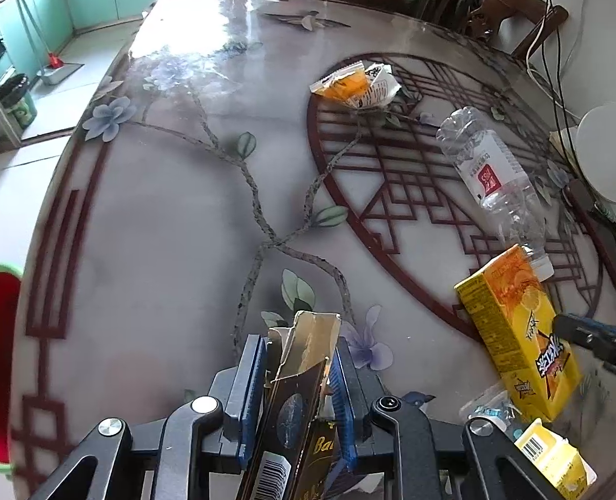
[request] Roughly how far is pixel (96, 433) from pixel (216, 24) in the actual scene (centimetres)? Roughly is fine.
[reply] 48 cm
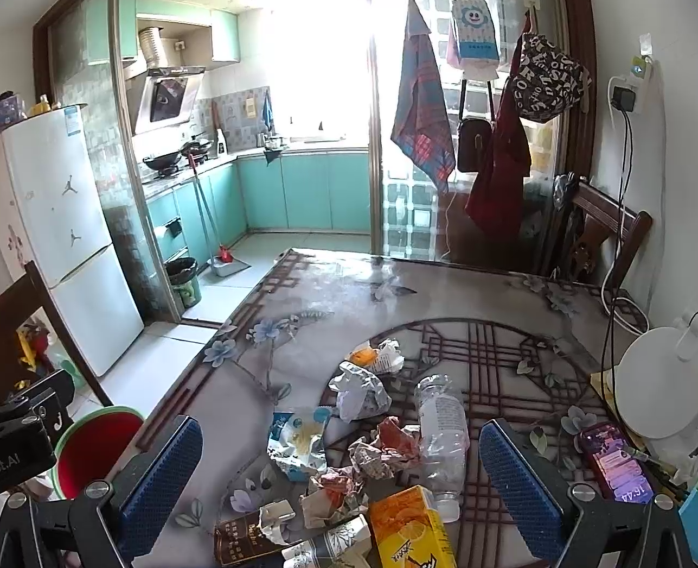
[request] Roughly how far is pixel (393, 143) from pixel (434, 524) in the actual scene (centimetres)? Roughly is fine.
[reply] 115 cm
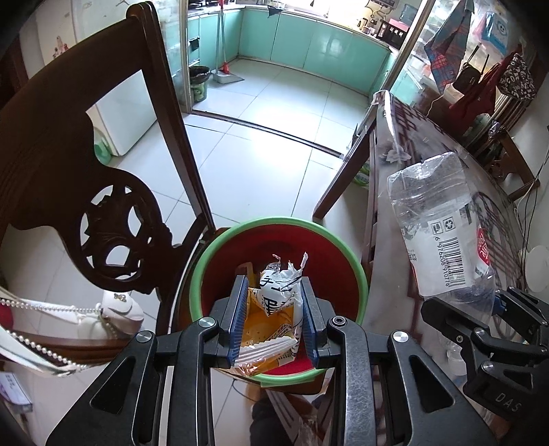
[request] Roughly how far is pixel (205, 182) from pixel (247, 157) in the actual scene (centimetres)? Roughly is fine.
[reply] 31 cm
